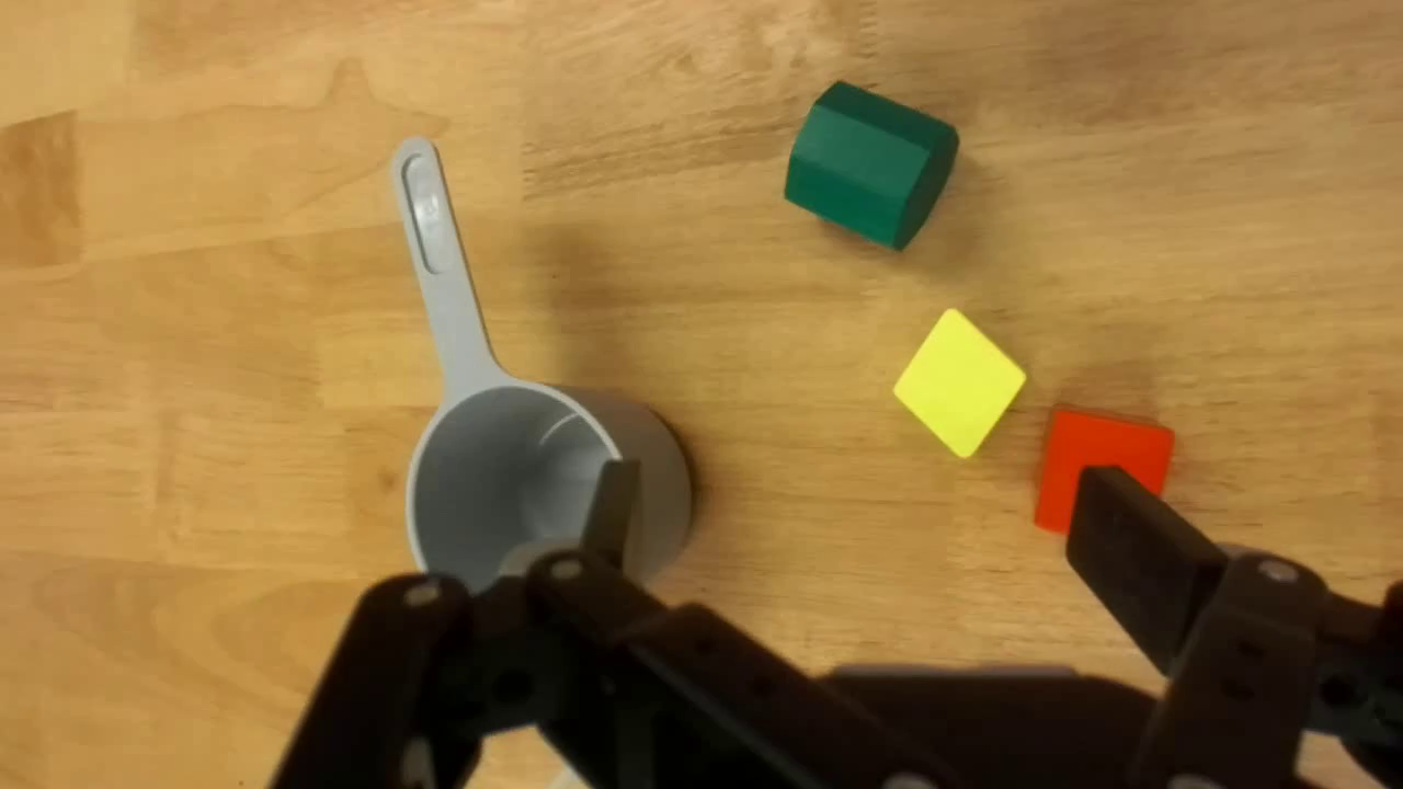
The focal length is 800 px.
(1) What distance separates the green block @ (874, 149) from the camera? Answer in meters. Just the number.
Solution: 0.22
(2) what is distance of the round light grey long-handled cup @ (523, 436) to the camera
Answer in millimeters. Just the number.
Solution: 296
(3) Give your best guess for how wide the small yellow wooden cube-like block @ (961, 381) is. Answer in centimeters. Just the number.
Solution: 3
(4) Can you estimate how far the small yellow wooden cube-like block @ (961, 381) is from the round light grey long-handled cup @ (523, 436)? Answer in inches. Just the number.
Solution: 6
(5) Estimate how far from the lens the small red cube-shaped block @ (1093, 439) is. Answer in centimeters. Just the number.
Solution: 21
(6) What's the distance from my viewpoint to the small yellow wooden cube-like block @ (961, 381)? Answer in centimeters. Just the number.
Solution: 22
